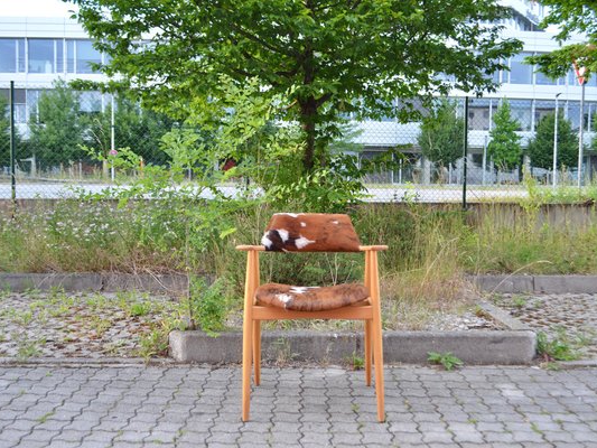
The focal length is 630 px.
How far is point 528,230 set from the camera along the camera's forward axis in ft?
27.1

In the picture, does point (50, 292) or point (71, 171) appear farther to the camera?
point (71, 171)

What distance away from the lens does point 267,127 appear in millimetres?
7819

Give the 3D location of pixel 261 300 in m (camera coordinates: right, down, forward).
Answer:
(-0.20, 0.42, 3.44)

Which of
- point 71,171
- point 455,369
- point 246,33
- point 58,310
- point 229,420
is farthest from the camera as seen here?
point 71,171

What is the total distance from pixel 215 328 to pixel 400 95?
496cm

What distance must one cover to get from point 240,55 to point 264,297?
4.24 metres

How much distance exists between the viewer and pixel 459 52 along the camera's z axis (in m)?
7.57

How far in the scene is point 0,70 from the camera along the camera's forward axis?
42.3 meters

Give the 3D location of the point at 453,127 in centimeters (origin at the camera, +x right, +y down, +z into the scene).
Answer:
(234, -146, 954)

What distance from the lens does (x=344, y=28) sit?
22.2 feet

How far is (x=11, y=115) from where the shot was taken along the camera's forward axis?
9621 mm

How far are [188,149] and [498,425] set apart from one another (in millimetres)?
2687

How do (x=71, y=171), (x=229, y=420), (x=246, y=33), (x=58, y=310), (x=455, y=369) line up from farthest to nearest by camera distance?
(x=71, y=171) → (x=246, y=33) → (x=58, y=310) → (x=455, y=369) → (x=229, y=420)

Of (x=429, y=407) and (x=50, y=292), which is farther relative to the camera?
(x=50, y=292)

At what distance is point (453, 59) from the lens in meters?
7.44

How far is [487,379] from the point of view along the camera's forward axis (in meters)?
4.16

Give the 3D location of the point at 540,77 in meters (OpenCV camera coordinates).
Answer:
(16.96, -10.24, 44.10)

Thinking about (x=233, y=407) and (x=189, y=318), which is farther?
(x=189, y=318)

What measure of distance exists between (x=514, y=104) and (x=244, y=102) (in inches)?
1448

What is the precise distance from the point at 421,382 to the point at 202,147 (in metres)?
2.18

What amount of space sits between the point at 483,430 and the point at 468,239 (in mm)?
4743

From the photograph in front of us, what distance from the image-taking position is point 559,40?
13411 mm
